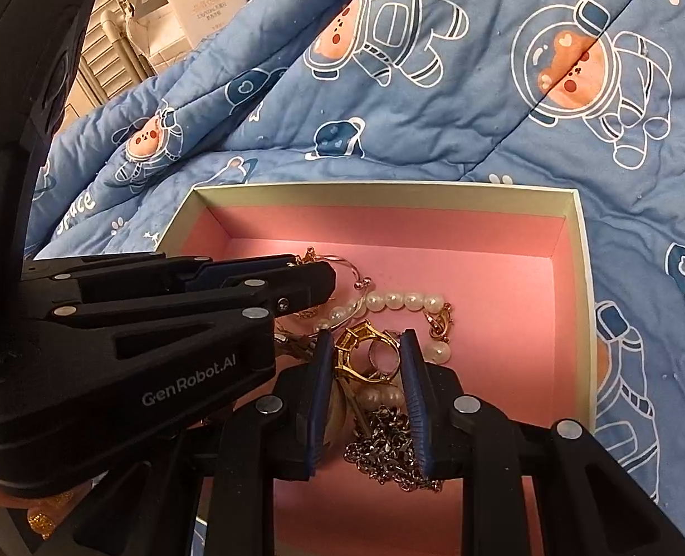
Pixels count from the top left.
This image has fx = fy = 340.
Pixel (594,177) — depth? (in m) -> 0.145
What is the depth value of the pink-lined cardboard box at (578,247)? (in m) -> 0.103
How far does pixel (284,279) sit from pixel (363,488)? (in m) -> 0.092
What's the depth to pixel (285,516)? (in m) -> 0.123
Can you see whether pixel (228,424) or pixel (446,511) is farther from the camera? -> pixel (446,511)
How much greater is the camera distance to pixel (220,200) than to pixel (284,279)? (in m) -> 0.056
